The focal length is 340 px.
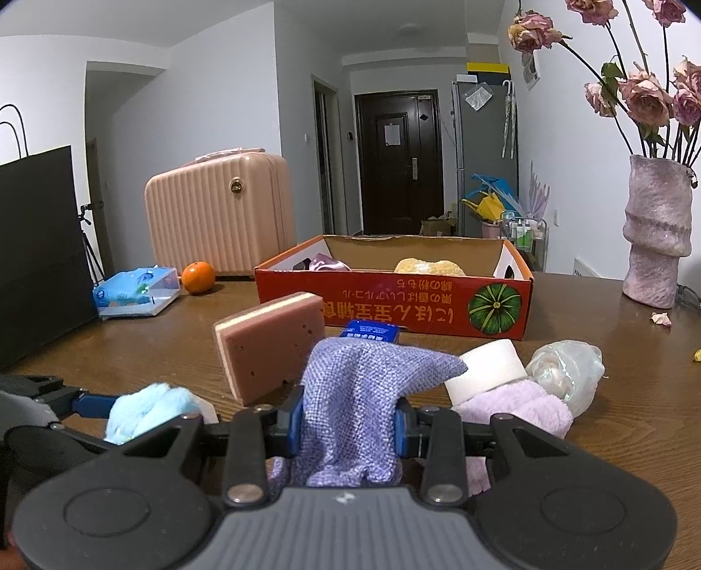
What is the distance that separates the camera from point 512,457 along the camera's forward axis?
0.063 metres

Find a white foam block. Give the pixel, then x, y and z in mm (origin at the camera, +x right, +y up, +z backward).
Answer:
[485,369], at (90, -55, -208)

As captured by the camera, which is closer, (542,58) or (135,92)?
(542,58)

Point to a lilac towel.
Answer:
(523,410)

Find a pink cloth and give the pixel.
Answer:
[327,262]

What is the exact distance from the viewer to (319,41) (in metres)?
3.221

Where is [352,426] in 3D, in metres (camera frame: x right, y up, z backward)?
(0.001, -0.050, -0.112)

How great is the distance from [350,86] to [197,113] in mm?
2438

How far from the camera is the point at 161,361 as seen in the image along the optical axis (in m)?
0.346

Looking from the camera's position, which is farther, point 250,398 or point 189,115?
point 189,115

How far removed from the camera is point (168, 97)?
278.8 cm

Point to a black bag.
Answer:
[30,254]

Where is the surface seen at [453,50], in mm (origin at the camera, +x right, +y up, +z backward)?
(1354, 3127, -3564)

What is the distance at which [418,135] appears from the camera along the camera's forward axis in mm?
4361

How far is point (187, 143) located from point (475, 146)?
2.701 m

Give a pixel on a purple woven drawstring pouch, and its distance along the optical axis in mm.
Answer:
[364,395], 117 mm

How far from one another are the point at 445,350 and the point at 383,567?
31.4 centimetres

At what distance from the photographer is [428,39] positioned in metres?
3.351

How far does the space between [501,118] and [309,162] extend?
189.0 centimetres

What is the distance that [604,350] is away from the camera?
29.7 cm

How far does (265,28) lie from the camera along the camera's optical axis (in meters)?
2.331

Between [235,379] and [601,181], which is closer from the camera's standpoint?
[235,379]
